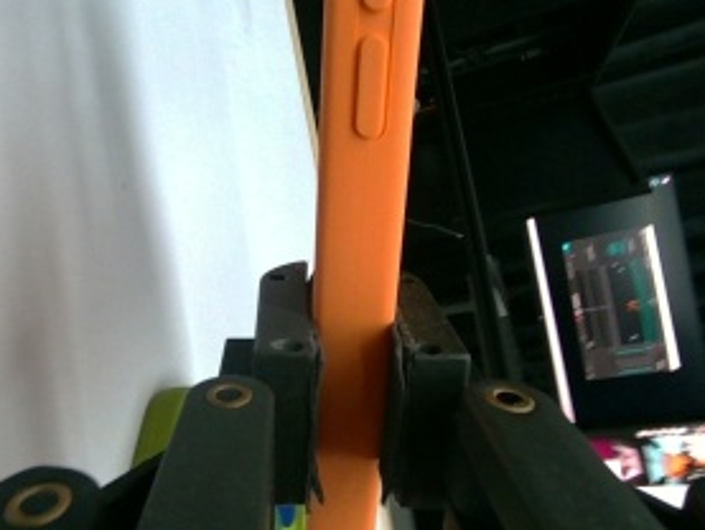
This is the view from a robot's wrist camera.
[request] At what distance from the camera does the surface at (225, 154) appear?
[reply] It's roughly 28.0 centimeters from the lens.
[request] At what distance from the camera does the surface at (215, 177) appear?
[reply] It's roughly 26.5 centimeters from the lens.
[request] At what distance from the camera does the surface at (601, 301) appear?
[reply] It's roughly 188.0 centimeters from the lens.
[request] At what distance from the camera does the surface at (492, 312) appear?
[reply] It's roughly 135.5 centimeters from the lens.
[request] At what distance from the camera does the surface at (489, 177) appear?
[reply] It's roughly 183.1 centimeters from the lens.
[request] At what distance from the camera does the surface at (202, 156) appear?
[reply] It's roughly 25.5 centimeters from the lens.
